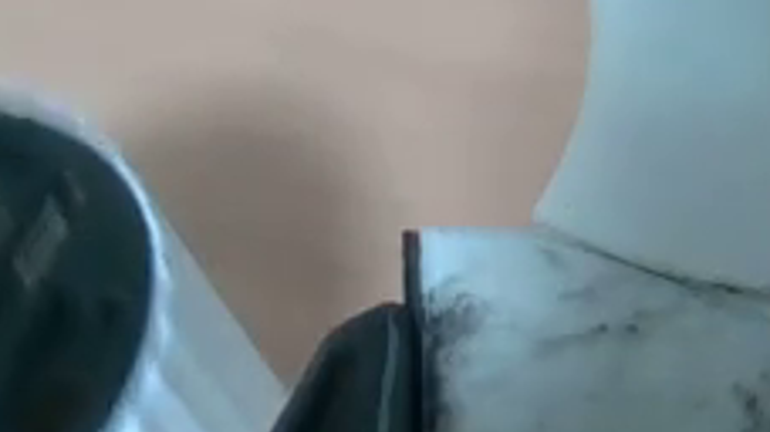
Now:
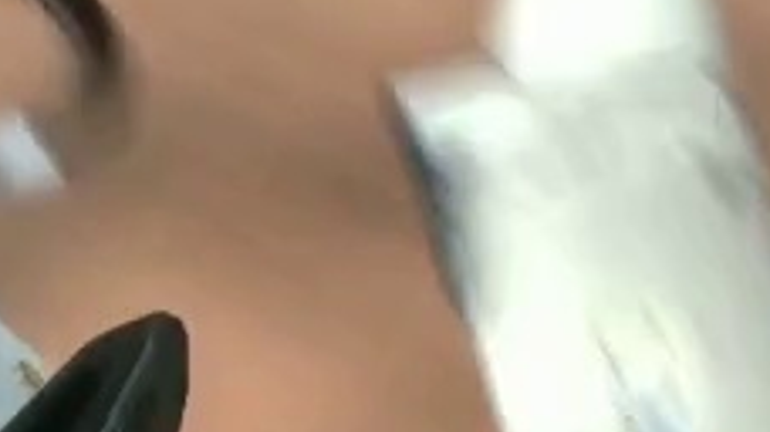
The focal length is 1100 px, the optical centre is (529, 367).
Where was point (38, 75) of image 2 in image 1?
out of view
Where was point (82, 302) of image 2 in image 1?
out of view
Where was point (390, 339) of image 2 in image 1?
out of view
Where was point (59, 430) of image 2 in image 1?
on the gripper
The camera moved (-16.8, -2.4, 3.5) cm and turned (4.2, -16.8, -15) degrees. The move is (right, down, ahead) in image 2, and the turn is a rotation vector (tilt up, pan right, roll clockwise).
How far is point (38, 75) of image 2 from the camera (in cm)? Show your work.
Same point in image 1: out of view, so can't triangulate
Depth by eye ≈ 78.1 cm
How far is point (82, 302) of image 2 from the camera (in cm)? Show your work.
Same point in image 1: out of view, so can't triangulate
Depth by eye ≈ 62.9 cm
